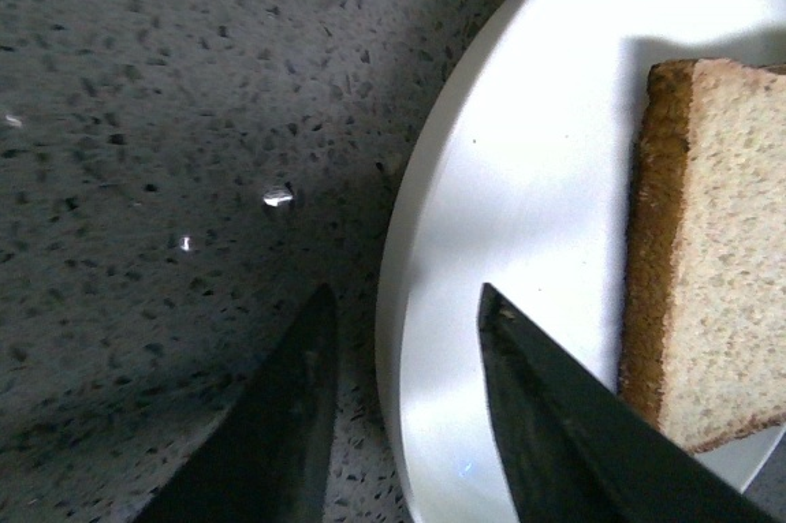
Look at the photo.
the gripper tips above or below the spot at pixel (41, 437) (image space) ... above
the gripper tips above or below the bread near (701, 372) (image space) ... above
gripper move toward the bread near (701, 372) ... 90 millimeters to the right, then 47 millimeters down, then 29 millimeters forward
